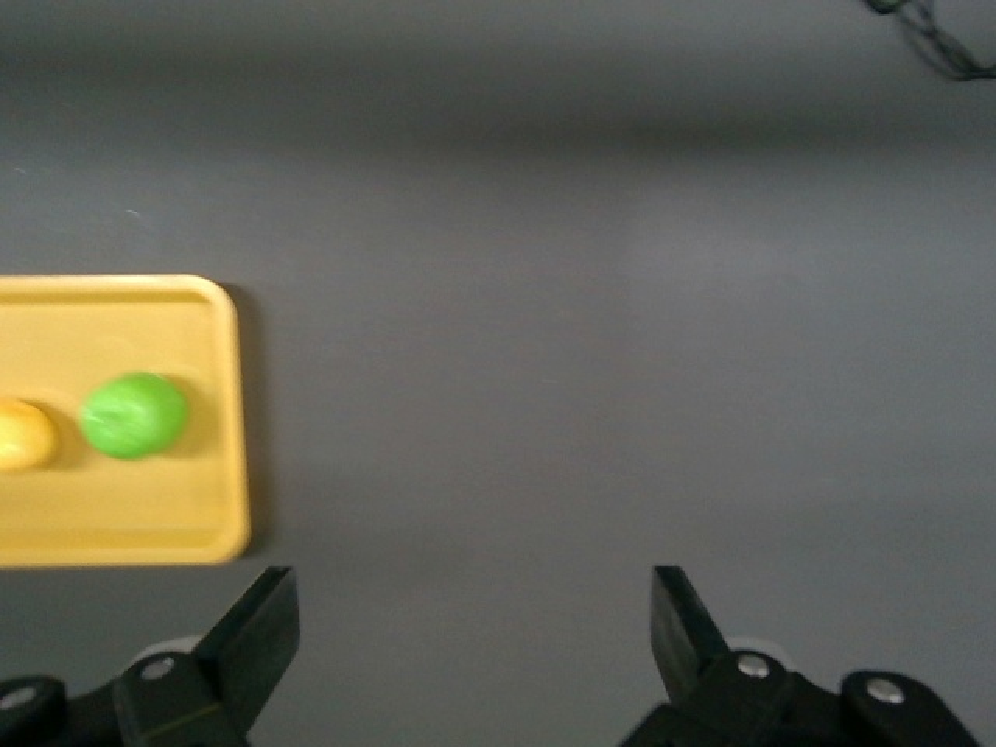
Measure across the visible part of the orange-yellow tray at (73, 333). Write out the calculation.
Physical size ≈ 26.8 cm
Edge pixels: (124, 276), (124, 564)
Size in pixels = 564 − 276 = 288 px
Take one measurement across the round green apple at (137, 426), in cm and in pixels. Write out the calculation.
Physical size ≈ 7.1 cm
Edge pixels: (121, 377), (147, 455)
Size in pixels = √((147 − 121)² + (455 − 377)²) = 82 px
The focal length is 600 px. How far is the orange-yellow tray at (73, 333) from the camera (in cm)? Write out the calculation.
Distance from the camera = focal length × physical size ÷ size in pixels = 600 × 26.8 ÷ 288 = 55.8 cm
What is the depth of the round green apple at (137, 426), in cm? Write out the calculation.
Distance from the camera = focal length × physical size ÷ size in pixels = 600 × 7.1 ÷ 82 = 52.0 cm
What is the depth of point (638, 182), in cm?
54.9
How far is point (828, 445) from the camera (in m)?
0.585
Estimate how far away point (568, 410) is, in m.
0.572
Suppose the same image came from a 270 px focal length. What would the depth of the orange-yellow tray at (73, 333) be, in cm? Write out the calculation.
Distance from the camera = focal length × physical size ÷ size in pixels = 270 × 26.8 ÷ 288 = 25.1 cm
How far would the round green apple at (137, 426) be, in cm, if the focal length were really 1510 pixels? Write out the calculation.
Distance from the camera = focal length × physical size ÷ size in pixels = 1510 × 7.1 ÷ 82 = 130.7 cm
